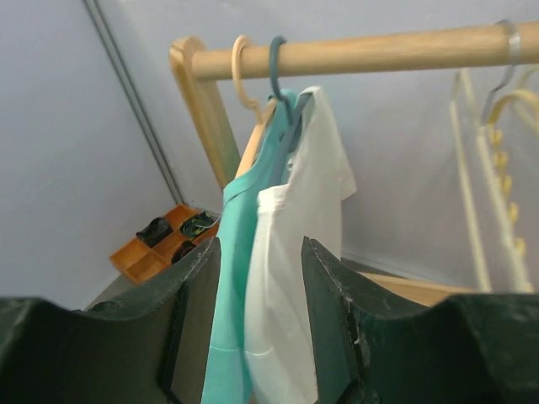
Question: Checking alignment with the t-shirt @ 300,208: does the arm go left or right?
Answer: right

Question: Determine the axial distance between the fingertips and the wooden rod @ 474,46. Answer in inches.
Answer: 6 in

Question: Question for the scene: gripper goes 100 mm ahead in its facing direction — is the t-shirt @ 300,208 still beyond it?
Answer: yes

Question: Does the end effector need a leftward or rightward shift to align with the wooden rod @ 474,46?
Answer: right

